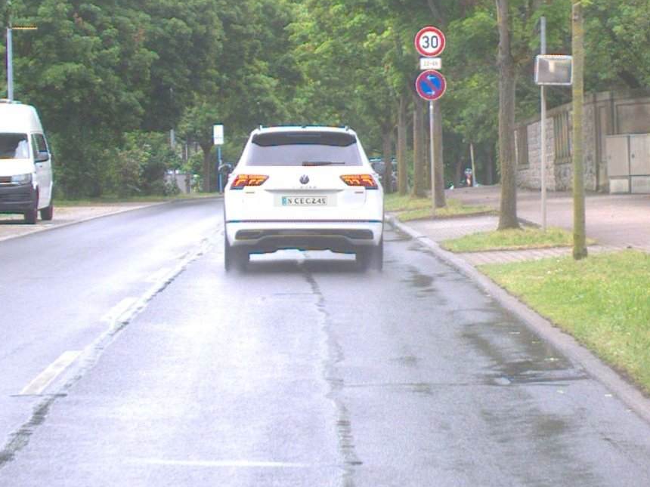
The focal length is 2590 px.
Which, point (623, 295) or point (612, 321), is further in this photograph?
point (623, 295)

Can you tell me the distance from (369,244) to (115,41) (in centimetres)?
4994

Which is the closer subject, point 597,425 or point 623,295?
point 597,425

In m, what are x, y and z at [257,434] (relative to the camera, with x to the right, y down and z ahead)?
(-0.33, 0.92, 12.60)

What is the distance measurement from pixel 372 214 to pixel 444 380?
12.8m

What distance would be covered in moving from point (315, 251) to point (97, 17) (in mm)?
50637

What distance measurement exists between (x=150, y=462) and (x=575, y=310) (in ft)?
28.9

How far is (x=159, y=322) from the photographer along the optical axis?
19756mm

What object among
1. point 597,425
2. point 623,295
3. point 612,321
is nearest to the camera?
point 597,425

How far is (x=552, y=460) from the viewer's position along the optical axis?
11.6m

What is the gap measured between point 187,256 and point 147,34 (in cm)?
5068

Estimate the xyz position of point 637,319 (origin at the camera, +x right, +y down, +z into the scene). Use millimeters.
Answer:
(2227, 540, 18445)

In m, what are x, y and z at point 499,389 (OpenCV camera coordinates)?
(1.00, 0.83, 14.87)

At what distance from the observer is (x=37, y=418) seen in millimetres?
13346

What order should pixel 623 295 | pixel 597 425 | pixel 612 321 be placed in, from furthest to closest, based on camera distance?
pixel 623 295, pixel 612 321, pixel 597 425

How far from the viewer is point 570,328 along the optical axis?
62.6 feet

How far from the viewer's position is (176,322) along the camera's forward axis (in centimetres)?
1978

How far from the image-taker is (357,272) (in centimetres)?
2676

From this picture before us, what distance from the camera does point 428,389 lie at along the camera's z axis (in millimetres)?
14854

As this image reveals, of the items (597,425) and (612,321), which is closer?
(597,425)

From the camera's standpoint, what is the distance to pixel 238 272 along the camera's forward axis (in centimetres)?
2658

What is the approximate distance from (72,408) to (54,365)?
2461mm

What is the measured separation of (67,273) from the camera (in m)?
26.5
